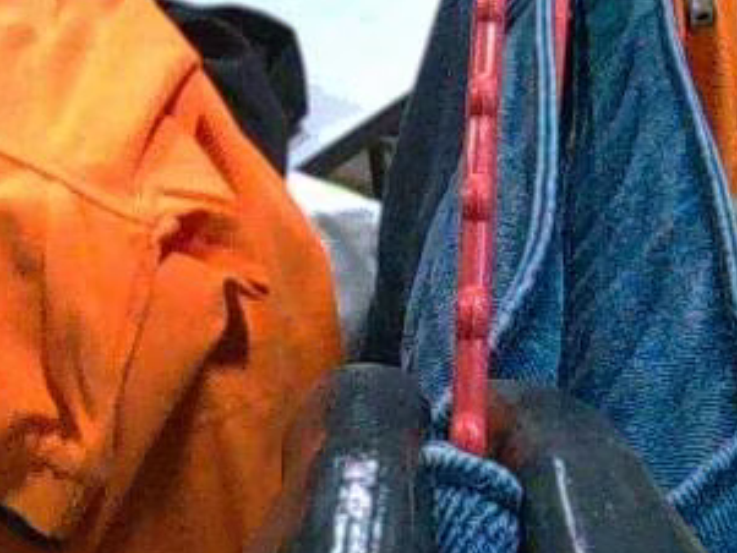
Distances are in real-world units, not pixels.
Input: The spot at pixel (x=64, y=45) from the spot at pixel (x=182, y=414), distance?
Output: 6.5 inches
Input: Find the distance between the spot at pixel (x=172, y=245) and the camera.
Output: 14.4 inches
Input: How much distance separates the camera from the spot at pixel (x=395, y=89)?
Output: 23.1 inches
